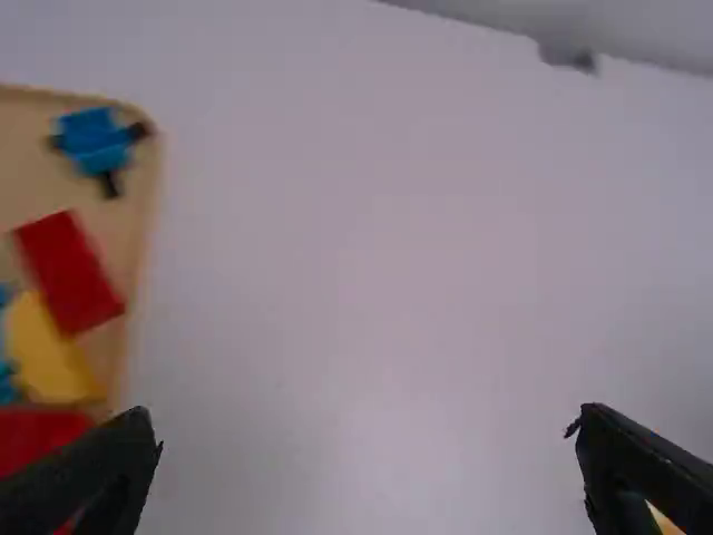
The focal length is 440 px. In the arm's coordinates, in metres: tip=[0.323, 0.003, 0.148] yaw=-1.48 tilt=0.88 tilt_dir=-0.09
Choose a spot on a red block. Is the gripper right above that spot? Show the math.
Red block: pixel (70, 271)
Where the gripper would land: (303, 448)
Error right in the picture ~ -0.135 m
Error up in the picture ~ 0.091 m
Picture right, in the arm's axes = (cos(yaw), sin(yaw)) = (cos(-1.48), sin(-1.48)) = (0.091, -0.996)
Picture up, in the arm's axes = (-sin(yaw), cos(yaw)) = (0.996, 0.091)
Move = error right * picture right + error up * picture up = -0.135 * (0.091, -0.996) + 0.091 * (0.996, 0.091) = (0.078, 0.143) m
Goal = tip + move = (0.323, 0.003) + (0.078, 0.143) = (0.401, 0.146) m
Distance to move = sqrt(0.078**2 + 0.143**2) = 0.163 m
Lined up (within 0.02 m)? 0.163 >= 0.02, so no
